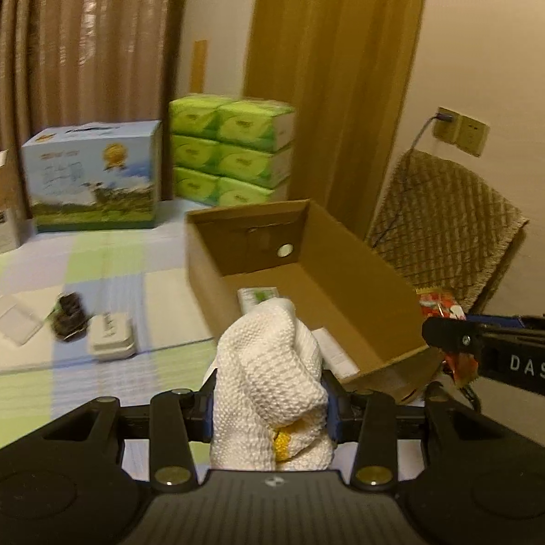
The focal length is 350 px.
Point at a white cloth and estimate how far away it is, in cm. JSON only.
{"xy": [269, 392], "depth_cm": 11.5}
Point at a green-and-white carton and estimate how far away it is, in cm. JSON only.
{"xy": [254, 123], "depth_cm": 61.4}
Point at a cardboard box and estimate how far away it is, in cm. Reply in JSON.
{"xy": [94, 176], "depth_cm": 57.5}
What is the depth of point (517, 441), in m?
0.061
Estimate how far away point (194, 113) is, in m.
0.652
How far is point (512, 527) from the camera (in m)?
0.038
